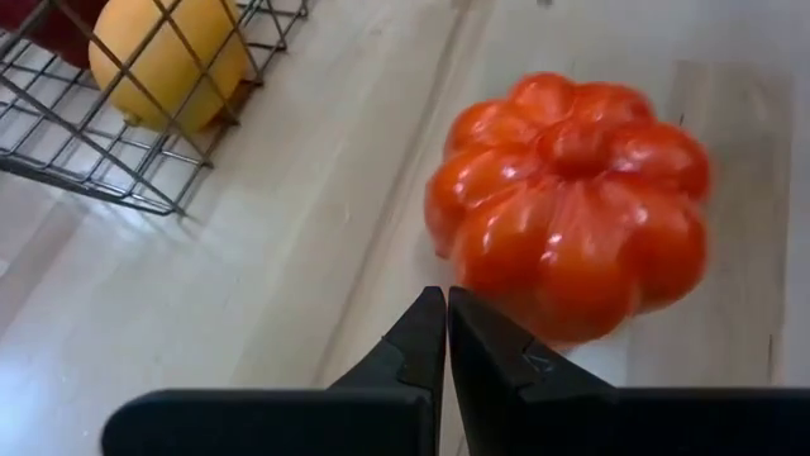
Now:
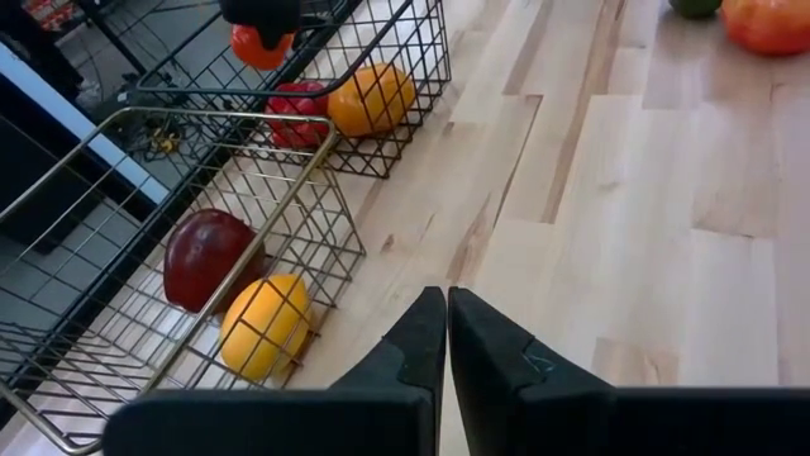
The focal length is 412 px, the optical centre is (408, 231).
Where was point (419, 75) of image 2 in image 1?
out of view
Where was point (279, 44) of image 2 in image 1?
out of view
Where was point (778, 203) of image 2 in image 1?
out of view
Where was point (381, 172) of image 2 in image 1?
out of view
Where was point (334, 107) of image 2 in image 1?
out of view
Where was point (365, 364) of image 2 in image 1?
on the gripper
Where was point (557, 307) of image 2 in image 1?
[617, 28]
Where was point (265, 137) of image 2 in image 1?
out of view
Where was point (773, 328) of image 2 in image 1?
out of view
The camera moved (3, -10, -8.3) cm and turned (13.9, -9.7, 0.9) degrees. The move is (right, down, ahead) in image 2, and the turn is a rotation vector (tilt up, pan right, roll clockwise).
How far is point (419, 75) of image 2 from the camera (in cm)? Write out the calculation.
In image 1: out of view, so can't triangulate
Depth ≈ 49.3 cm
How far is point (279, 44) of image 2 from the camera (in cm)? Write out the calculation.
In image 1: out of view, so can't triangulate
Depth ≈ 34.2 cm
